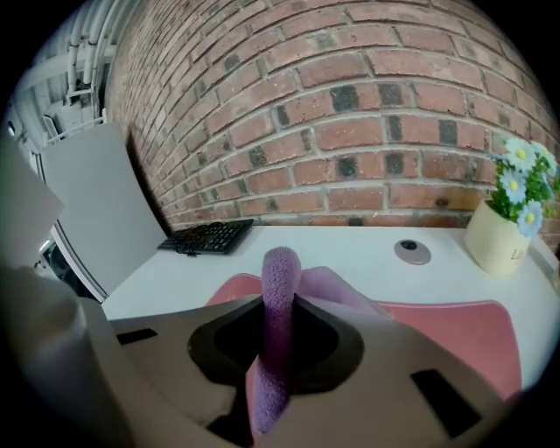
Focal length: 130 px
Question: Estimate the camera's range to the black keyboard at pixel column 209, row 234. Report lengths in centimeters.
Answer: 32.9 cm

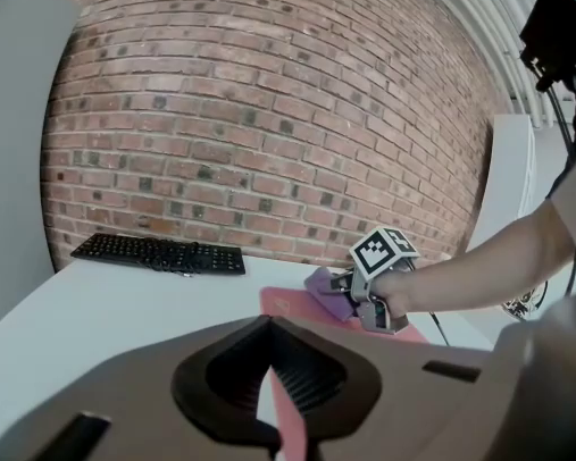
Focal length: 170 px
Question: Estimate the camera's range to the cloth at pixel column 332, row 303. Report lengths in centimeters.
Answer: 33.6 cm

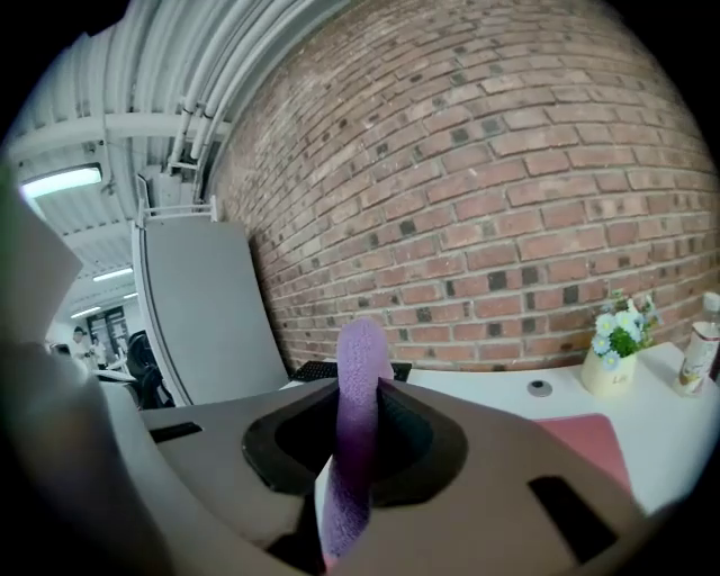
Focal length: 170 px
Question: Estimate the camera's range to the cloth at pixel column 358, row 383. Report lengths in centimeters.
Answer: 8.7 cm

